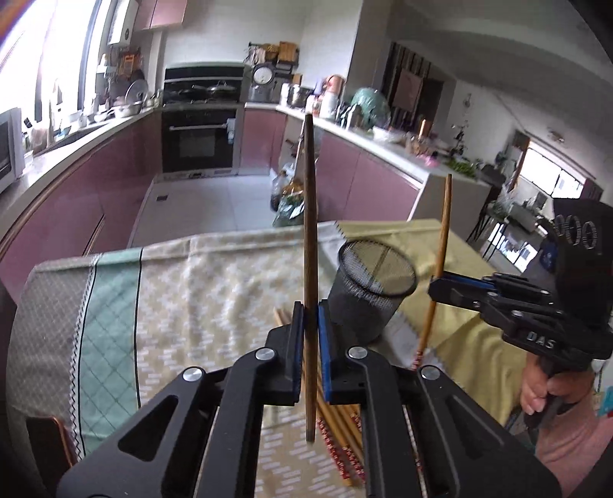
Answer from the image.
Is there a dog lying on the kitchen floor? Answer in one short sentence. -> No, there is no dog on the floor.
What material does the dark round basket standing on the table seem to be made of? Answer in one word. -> Metal
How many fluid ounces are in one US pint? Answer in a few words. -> 16 fluid ounces
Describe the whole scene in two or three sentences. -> A black gripper reaches over a table covered with patterned and plain cloths, where several thin sticks lie near a dark mesh container. Another black gripper device, held by a person's hand, comes in from the right with a stick at its tip. Behind the table is a kitchen with pinkish cupboards, pale counters and a black oven.
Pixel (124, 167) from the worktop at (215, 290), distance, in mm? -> approximately 1449 mm
